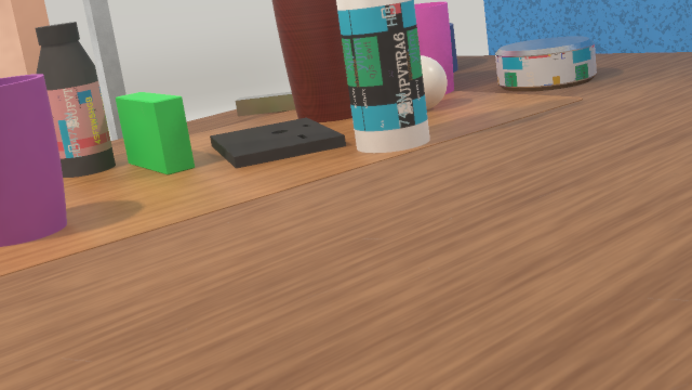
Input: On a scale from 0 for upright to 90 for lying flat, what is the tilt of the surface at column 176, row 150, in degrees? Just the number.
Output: 0
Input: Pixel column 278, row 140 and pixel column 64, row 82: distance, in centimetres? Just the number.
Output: 16.2
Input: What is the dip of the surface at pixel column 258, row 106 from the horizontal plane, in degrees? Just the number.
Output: 90
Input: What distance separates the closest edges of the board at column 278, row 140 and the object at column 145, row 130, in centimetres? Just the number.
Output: 2.4
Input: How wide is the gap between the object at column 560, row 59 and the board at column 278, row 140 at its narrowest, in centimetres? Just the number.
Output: 17.7
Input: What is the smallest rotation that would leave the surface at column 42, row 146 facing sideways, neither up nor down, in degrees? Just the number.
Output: 2
